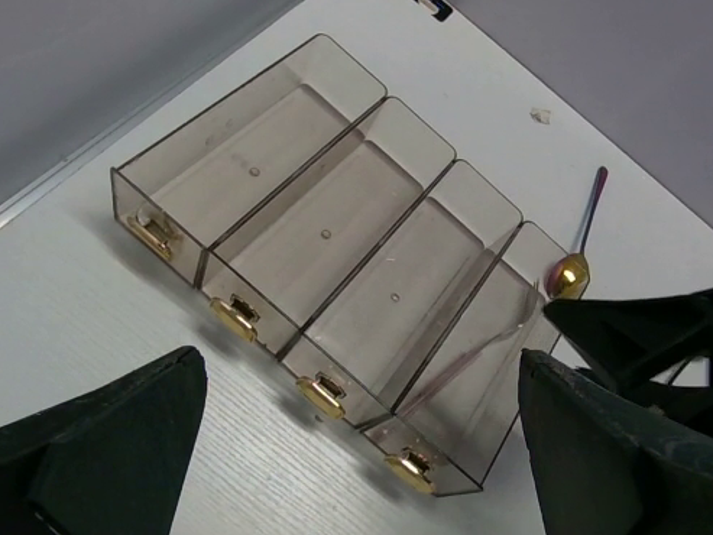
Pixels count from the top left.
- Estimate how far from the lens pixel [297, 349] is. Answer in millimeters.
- 383 millimeters
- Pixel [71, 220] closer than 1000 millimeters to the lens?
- Yes
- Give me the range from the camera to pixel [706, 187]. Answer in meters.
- 0.649 meters
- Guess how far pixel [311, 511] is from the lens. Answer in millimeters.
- 382 millimeters
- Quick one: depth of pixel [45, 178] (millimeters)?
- 419 millimeters
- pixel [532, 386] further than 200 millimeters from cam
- No
